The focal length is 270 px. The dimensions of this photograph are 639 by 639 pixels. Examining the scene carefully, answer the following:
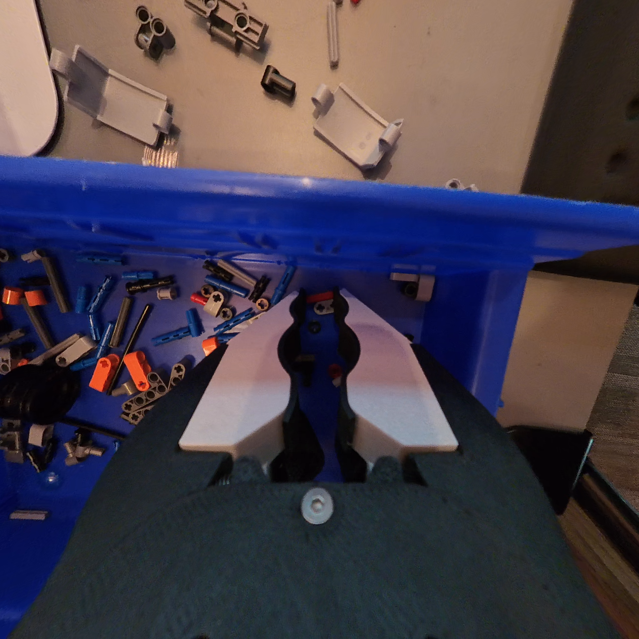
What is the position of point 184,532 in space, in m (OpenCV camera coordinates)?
(-0.023, 0.036, 0.046)

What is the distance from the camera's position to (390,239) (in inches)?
3.00

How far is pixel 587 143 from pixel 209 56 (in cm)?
18.4

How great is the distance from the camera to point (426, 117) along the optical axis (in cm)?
13.7

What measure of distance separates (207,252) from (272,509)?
11.5 cm

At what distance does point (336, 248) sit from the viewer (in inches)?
3.74

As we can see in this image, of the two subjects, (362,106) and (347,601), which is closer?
(347,601)

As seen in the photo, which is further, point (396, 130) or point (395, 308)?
point (395, 308)

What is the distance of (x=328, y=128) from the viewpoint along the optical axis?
136mm

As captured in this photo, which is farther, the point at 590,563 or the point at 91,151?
the point at 590,563

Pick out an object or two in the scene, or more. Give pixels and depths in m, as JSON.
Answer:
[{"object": "blue bin", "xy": [311, 221], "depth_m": 0.064}]

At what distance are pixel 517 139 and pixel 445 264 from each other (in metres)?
0.093

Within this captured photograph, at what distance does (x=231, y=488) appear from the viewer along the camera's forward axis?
0.052 m

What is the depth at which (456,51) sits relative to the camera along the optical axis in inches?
5.16

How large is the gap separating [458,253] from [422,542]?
0.076 meters

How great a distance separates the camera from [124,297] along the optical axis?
0.156 metres

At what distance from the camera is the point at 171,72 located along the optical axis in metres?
0.134

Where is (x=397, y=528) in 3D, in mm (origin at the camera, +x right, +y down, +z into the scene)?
(13, 36, 46)
